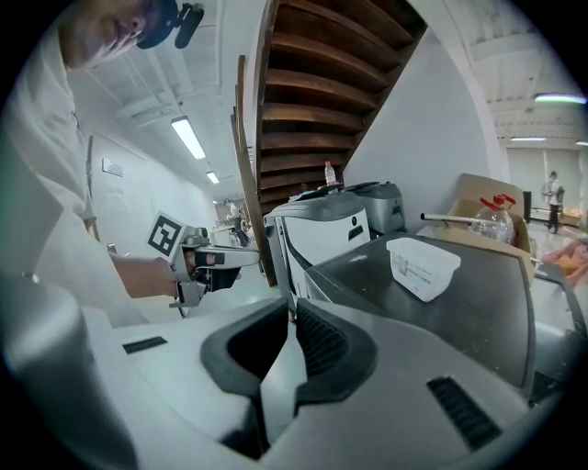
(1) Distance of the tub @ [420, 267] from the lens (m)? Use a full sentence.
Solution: From the lens, the tub @ [420, 267] is about 0.216m away.
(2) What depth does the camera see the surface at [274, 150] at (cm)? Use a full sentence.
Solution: The camera is separated from the surface at [274, 150] by 124.2cm.
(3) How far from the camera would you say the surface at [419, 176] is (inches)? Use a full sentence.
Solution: Seen from the camera, the surface at [419, 176] lies at a depth of 39.7in.
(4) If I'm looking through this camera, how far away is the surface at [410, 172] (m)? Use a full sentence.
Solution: In camera coordinates, the surface at [410, 172] has a depth of 1.070m.
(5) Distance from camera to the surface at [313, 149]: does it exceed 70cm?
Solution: yes
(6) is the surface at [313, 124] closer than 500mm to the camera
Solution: no
